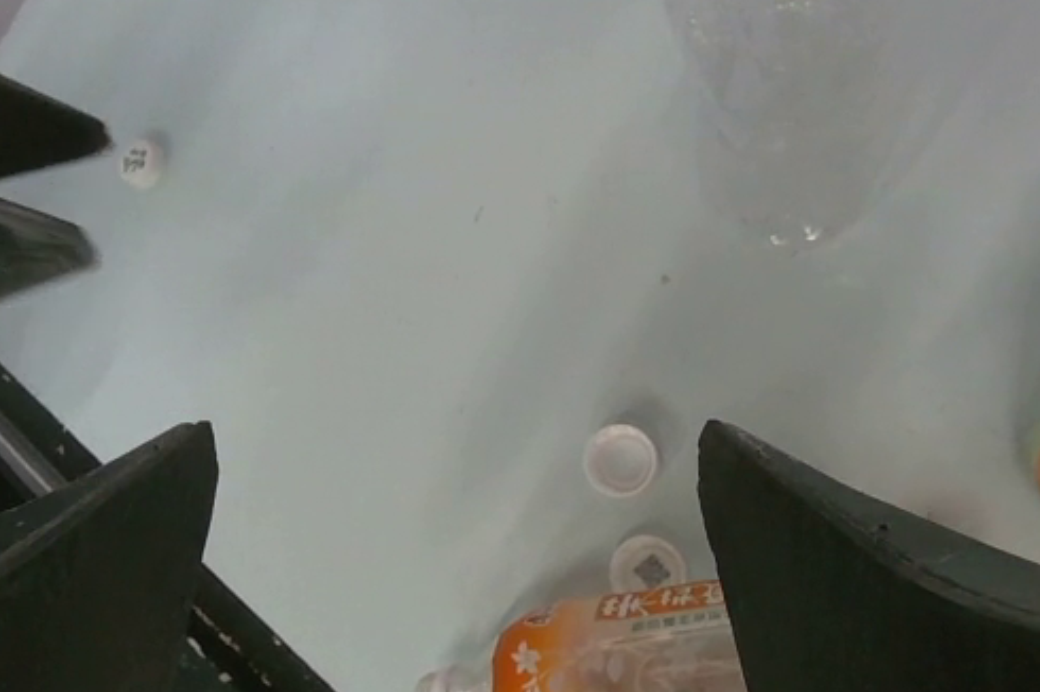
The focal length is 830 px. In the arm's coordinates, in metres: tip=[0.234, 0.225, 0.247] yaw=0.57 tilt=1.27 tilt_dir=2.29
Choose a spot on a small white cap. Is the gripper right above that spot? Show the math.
Small white cap: at (618, 453)
Going straight down, the gripper lands at: (694, 554)
Offset right in the image ≈ -0.028 m
Offset up in the image ≈ 0.045 m
Image right, in the arm's axes = (cos(yaw), sin(yaw)) = (cos(0.57), sin(0.57)) = (0.842, 0.540)
Image up, in the arm's axes = (-sin(yaw), cos(yaw)) = (-0.540, 0.842)
Move = offset right · image right + offset up · image up = -0.028 · (0.842, 0.540) + 0.045 · (-0.540, 0.842) = (-0.048, 0.023) m
Goal = tip + move = (0.234, 0.225) + (-0.048, 0.023) = (0.186, 0.248) m
Length of the move = √((-0.048)² + 0.023²) = 0.053 m
Lined up (within 0.02 m)? 0.053 ≥ 0.02, so no
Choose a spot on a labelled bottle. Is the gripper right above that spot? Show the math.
Labelled bottle: at (618, 682)
Going straight down, the gripper lands at: (694, 554)
Offset right in the image ≈ -0.020 m
Offset up in the image ≈ -0.048 m
Image right, in the arm's axes = (cos(yaw), sin(yaw)) = (cos(0.57), sin(0.57)) = (0.842, 0.540)
Image up, in the arm's axes = (-sin(yaw), cos(yaw)) = (-0.540, 0.842)
Move = offset right · image right + offset up · image up = -0.020 · (0.842, 0.540) + (-0.048) · (-0.540, 0.842) = (0.009, -0.051) m
Goal = tip + move = (0.234, 0.225) + (0.009, -0.051) = (0.243, 0.174) m
Length of the move = √(0.009² + (-0.051)²) = 0.052 m
Lined up (within 0.02 m)? 0.052 ≥ 0.02, so no
